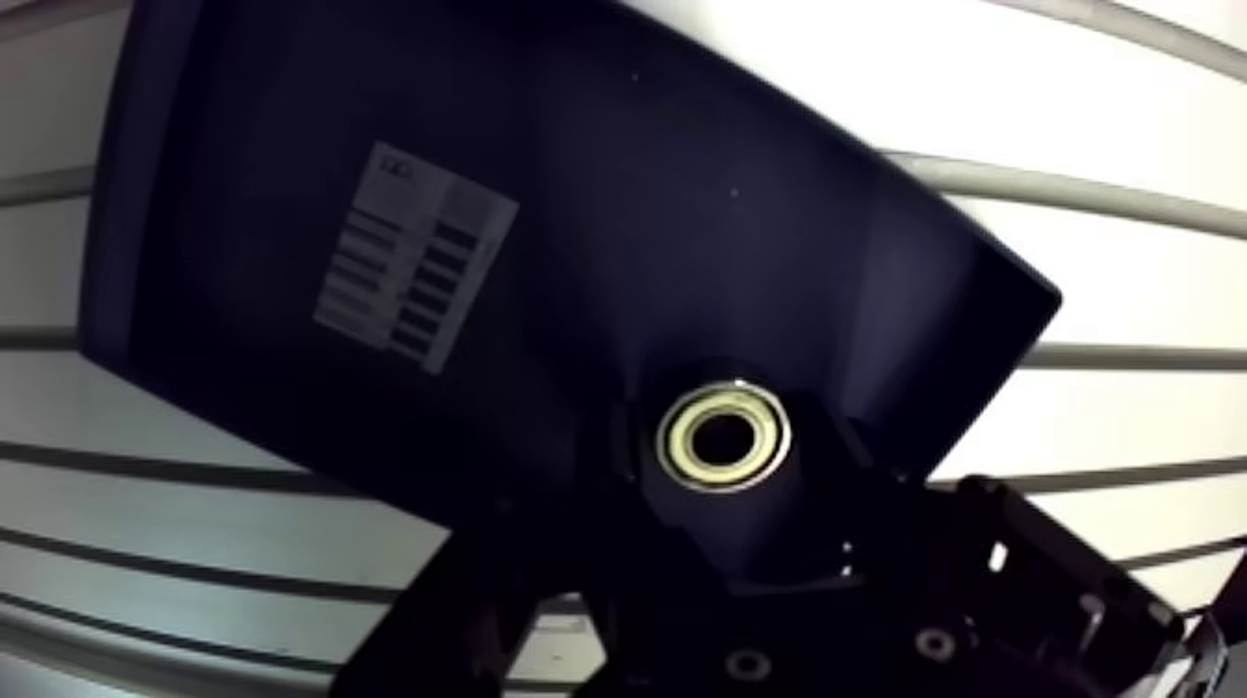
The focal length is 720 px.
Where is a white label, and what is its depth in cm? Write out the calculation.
Position in the image: (412, 257)
Edge pixels: (343, 228), (478, 290)
Apparent size = √((478 - 343)² + (290 - 228)²) = 149 px
True size ≈ 3.6 cm
Distance from the camera = focal length × true size / apparent size = 720 × 3.6 / 149 = 17.4 cm
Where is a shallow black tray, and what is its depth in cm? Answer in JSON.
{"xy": [242, 166], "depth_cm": 15.0}
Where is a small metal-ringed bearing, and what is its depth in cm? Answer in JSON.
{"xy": [724, 437], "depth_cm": 18.1}
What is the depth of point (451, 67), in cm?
14.2
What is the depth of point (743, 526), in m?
0.20
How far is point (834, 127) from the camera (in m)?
0.13
